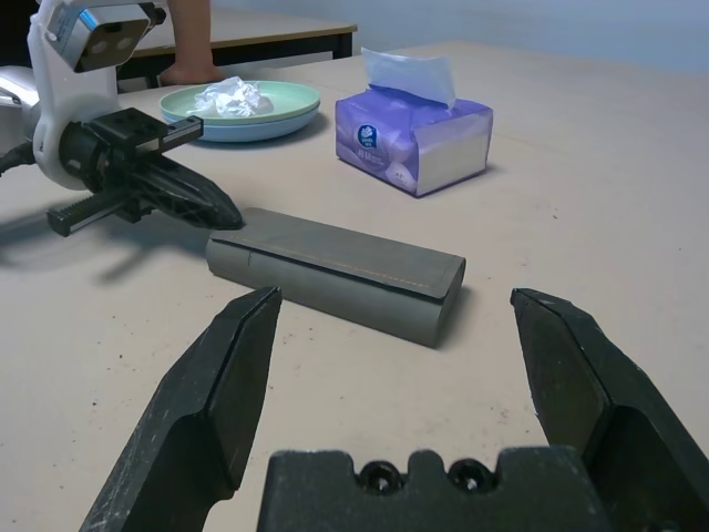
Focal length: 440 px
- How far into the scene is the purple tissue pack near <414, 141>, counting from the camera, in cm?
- It's about 35.4 cm away.
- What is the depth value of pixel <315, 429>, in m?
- Roughly 0.185 m.
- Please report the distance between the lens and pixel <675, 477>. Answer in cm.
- About 6.6 cm from the camera.
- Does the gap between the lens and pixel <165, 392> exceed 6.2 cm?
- yes
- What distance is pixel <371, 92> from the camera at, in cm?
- About 42.3 cm from the camera.
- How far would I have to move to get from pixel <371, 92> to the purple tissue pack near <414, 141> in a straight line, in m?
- 0.102 m or so.
